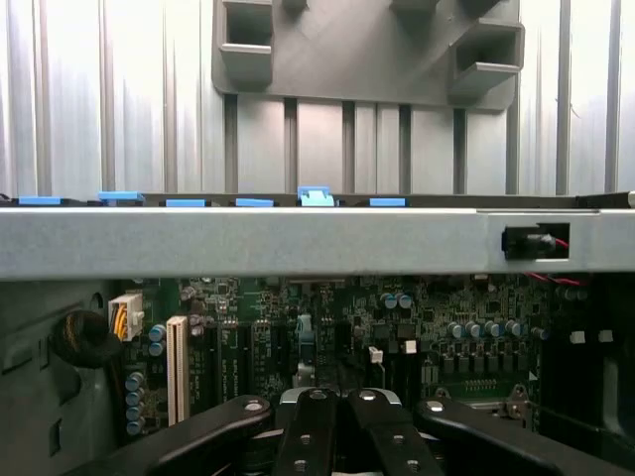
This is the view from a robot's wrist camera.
Estimate how far the holder at [356, 51] lies from the board at [396, 317] in the physical scene.
0.18 m
Can you tell me which is farther away, point [221, 238] or the board at [396, 317]?
the board at [396, 317]
How far does the holder at [356, 51] lie from the point of view of this shot?
0.26 m
Please tell me the depth of point [66, 165] as seen from the camera.
0.25 m
